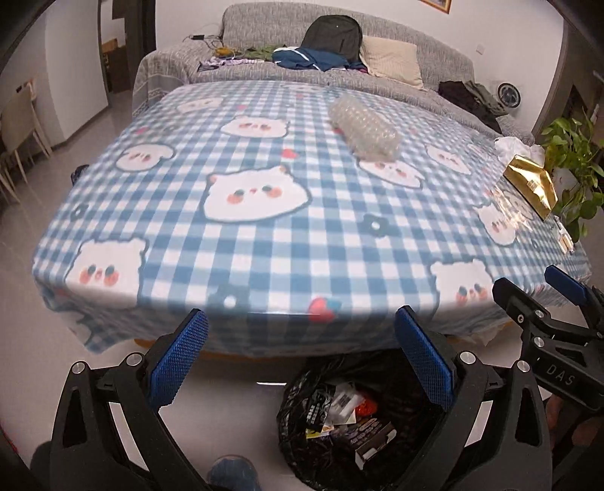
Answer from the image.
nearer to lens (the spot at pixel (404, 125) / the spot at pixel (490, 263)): The spot at pixel (490, 263)
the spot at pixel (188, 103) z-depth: 378 mm
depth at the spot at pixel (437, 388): 61 mm
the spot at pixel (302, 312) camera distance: 157 mm
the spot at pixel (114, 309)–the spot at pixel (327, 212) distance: 221 mm
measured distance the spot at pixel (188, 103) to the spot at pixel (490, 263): 587 mm
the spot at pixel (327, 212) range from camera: 215 mm
